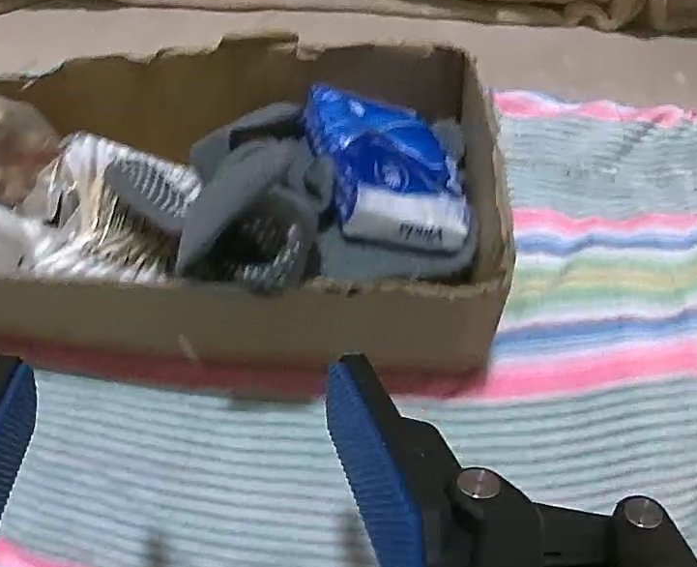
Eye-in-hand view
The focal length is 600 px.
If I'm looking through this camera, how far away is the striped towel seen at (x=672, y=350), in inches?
8.6 in.

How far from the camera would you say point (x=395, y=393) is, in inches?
8.7 in.

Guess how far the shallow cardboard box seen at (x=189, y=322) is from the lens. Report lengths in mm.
195 mm.

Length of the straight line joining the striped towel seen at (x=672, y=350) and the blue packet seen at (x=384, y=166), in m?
0.141 m.

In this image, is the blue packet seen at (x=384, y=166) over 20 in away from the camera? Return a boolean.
False

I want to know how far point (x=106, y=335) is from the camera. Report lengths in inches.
8.3 in.

